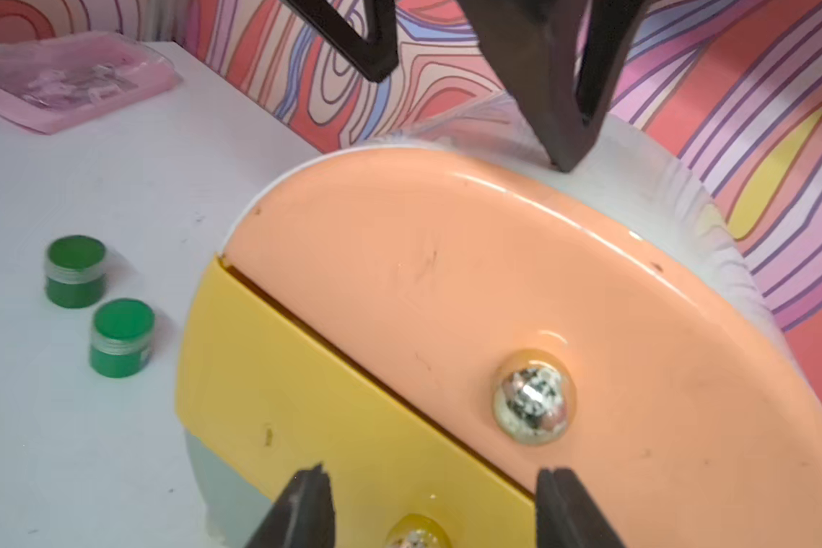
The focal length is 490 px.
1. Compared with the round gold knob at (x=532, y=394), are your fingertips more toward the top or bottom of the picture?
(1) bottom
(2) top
(1) bottom
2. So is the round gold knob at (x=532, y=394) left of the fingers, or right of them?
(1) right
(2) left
(1) right
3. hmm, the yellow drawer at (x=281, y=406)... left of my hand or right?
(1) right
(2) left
(2) left
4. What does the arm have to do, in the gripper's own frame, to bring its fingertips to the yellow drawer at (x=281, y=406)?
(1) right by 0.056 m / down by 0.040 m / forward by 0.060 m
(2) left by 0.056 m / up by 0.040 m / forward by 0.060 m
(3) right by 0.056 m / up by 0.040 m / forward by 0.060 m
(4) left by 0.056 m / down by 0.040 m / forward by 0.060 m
(4) left by 0.056 m / down by 0.040 m / forward by 0.060 m
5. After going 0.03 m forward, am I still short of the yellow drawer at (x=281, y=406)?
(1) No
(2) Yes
(2) Yes
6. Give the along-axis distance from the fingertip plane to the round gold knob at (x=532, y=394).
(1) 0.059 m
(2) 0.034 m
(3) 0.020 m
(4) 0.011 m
(2) 0.034 m
